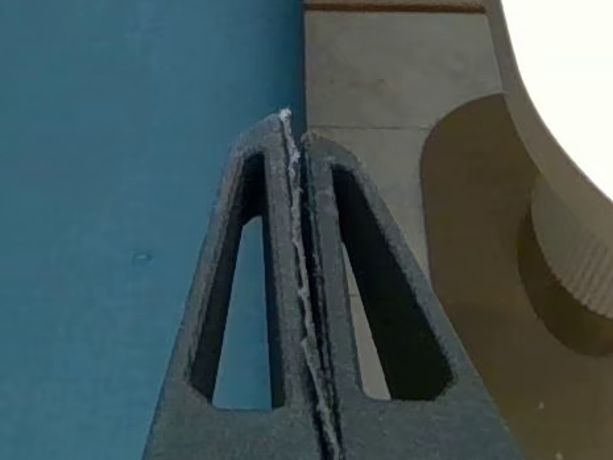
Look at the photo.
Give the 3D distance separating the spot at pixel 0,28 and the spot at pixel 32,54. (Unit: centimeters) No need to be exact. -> Approx. 6 cm.
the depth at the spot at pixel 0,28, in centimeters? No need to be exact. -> Approx. 89 cm.
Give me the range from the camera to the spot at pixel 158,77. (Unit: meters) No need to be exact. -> Approx. 0.85 m.
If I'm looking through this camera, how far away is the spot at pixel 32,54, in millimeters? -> Approx. 859 mm.
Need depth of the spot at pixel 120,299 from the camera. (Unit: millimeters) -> Approx. 675 mm.
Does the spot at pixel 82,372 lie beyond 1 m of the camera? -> No.
